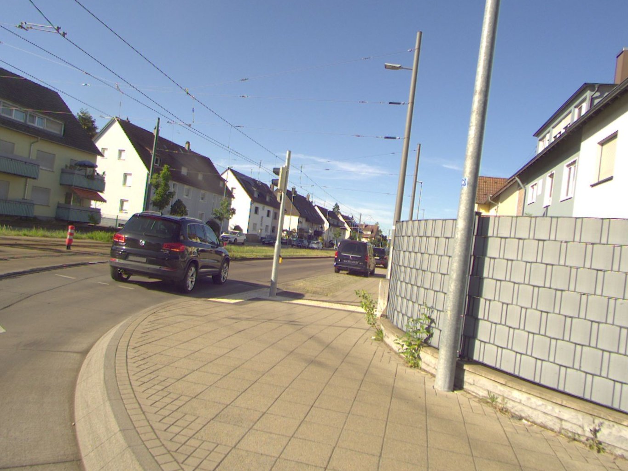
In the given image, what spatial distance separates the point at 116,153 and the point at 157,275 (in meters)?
45.9

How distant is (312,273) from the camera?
23464mm

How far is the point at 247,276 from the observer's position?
16.4 meters

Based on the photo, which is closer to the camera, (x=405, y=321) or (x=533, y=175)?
(x=405, y=321)

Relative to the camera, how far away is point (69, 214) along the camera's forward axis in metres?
37.1

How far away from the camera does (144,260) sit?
9.30m

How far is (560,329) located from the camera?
3.87 metres

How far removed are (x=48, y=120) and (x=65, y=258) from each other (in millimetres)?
28118

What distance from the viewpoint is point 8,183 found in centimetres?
3282

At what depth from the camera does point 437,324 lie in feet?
16.9

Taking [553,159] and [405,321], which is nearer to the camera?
[405,321]

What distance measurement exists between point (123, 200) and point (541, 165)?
41798mm

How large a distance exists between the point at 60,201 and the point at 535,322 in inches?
1613

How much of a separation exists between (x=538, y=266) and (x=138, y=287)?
27.9 ft

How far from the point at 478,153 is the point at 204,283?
972 centimetres

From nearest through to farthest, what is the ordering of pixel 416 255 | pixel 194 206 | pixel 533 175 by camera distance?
pixel 416 255, pixel 533 175, pixel 194 206

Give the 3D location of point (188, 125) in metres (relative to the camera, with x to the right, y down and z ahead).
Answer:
(-5.55, -4.68, 20.04)

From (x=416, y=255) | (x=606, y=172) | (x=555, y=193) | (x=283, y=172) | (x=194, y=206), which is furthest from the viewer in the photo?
(x=194, y=206)

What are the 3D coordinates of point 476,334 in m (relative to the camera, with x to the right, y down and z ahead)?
(1.61, 0.95, 4.56)

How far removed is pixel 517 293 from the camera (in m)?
4.23

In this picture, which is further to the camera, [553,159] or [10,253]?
[553,159]

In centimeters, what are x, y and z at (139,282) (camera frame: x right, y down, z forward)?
(-421, 110, 1088)

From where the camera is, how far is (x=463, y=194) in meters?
4.54
